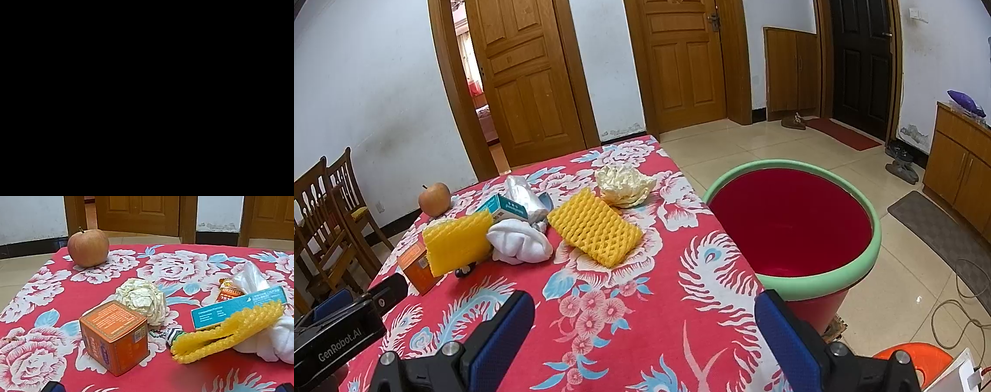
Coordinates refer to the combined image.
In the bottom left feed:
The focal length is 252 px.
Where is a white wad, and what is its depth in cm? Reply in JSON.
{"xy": [280, 342], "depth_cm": 20.7}
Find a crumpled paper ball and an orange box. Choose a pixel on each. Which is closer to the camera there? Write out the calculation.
Crumpled paper ball: at (143, 300), depth ≈ 25.3 cm
Orange box: at (114, 336), depth ≈ 20.3 cm
Compare the depths: 20.3 < 25.3
Answer: orange box
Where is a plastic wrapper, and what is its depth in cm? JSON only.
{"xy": [250, 281], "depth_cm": 28.0}
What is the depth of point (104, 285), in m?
0.36
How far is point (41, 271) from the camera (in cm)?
40.3
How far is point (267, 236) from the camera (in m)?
2.15
